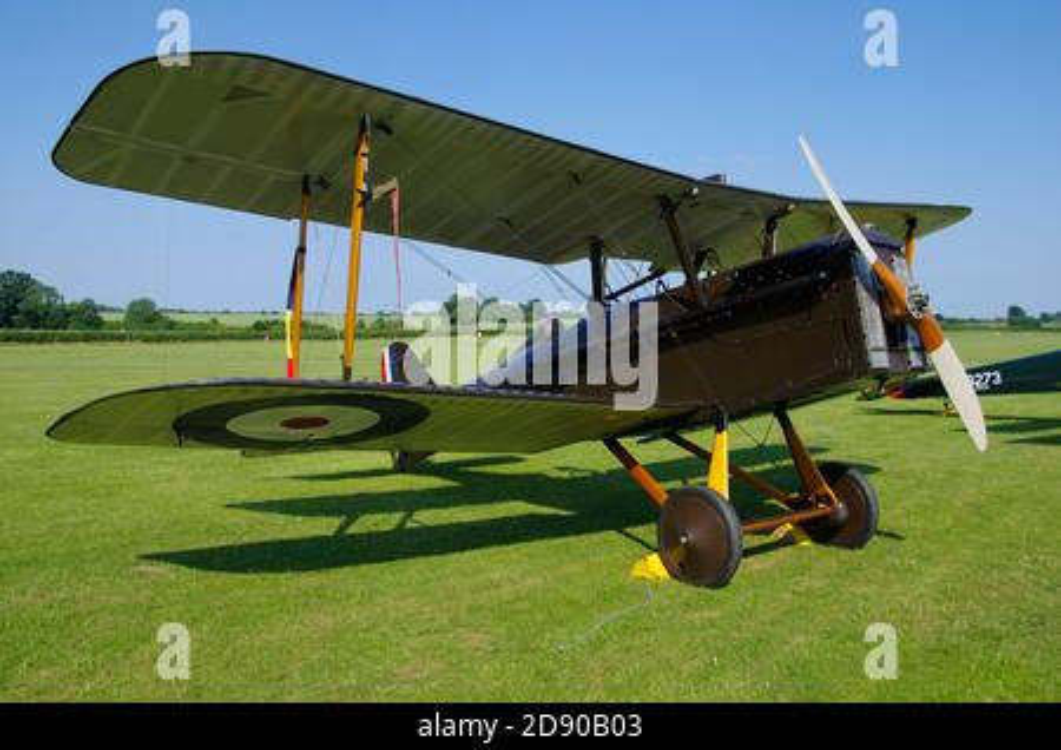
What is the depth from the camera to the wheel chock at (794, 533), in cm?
628.5
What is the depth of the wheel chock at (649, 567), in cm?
527.0
